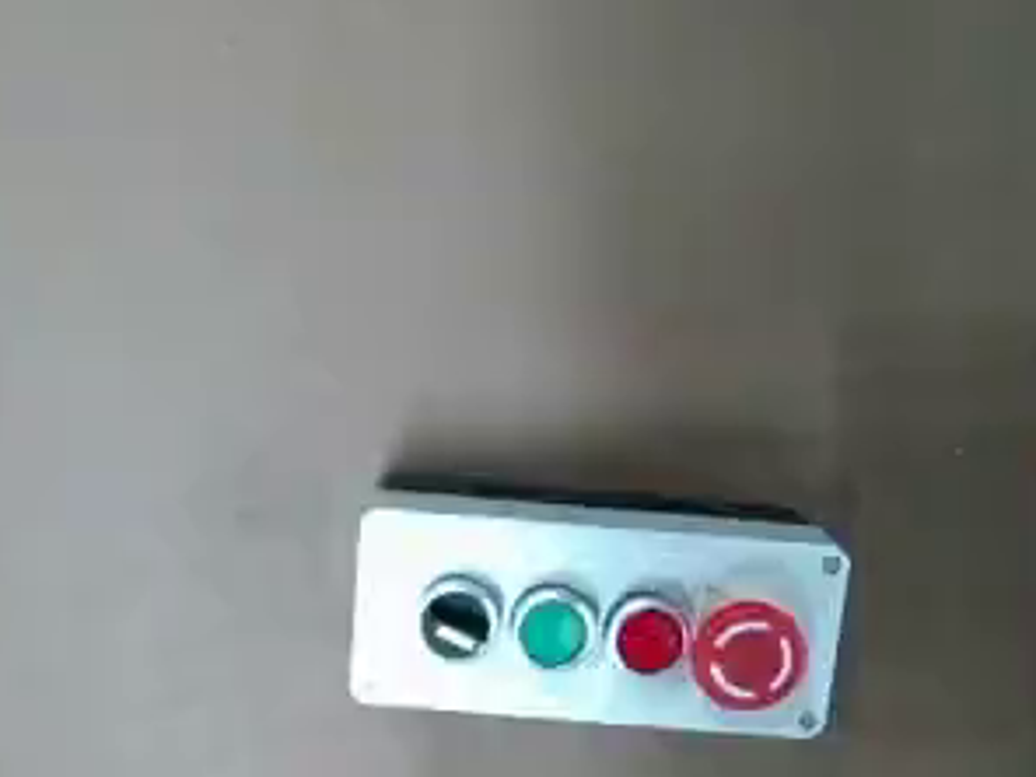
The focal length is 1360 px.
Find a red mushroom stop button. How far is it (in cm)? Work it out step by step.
Position in the image: (750, 659)
Edges: (694, 656), (806, 656)
Size in the image = 806 − 694 = 112 px
Physical size ≈ 3.8 cm
Depth = focal length × physical size ÷ size in the image = 1360 × 3.8 ÷ 112 = 46.1 cm
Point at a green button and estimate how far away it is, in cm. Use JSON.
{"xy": [554, 624], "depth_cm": 46.6}
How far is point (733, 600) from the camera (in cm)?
47.3
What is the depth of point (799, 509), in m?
0.54
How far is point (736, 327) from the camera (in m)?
0.52
